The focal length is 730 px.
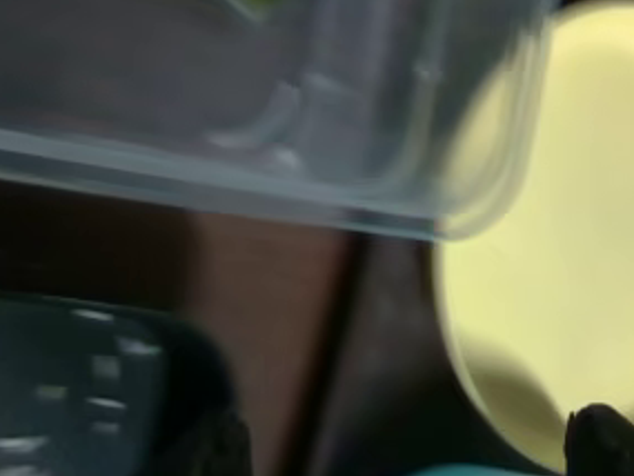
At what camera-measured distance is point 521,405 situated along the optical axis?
10.86 inches

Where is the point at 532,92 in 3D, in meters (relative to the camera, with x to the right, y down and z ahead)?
(0.080, -0.054, 0.257)

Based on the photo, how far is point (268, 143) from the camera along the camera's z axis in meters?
0.228

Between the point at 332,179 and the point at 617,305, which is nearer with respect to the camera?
the point at 332,179

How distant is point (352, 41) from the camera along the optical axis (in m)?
0.232

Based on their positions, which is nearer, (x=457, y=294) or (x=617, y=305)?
(x=457, y=294)

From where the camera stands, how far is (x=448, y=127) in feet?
0.823

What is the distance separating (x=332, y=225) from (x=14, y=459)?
11.3cm

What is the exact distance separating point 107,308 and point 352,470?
0.100 metres

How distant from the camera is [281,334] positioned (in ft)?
0.793

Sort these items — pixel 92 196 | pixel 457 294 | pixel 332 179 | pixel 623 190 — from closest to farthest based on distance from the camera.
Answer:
1. pixel 92 196
2. pixel 332 179
3. pixel 457 294
4. pixel 623 190

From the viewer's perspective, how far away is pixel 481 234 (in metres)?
0.261

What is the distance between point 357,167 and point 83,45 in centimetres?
9.0

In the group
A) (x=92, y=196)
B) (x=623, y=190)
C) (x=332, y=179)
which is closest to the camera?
(x=92, y=196)

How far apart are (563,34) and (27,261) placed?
0.638ft

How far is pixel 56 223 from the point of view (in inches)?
8.35

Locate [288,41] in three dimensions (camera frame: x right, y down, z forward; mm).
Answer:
(-9, -62, 226)

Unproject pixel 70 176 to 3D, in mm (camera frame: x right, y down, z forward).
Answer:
(-67, -17, 207)

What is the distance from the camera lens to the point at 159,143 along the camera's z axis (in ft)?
0.706

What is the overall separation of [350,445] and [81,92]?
143mm

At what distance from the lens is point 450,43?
24.9cm

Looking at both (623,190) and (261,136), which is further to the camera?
(623,190)

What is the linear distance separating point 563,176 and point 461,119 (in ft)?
0.181
